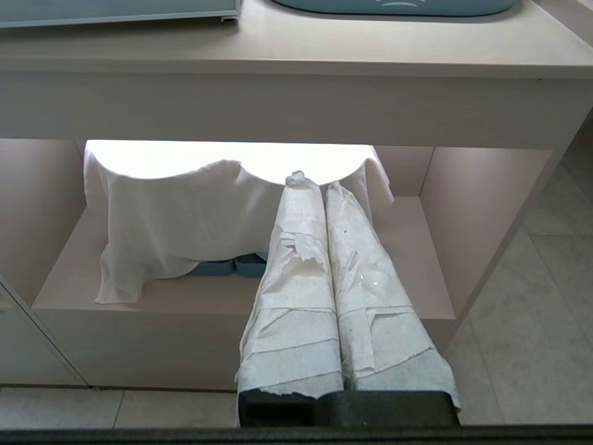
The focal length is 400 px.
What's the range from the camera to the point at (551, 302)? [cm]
126.3 cm

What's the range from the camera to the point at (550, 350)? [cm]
115.9 cm

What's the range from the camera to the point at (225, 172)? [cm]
66.3 cm

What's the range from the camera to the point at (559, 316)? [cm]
123.1 cm

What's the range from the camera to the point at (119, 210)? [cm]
69.0 cm

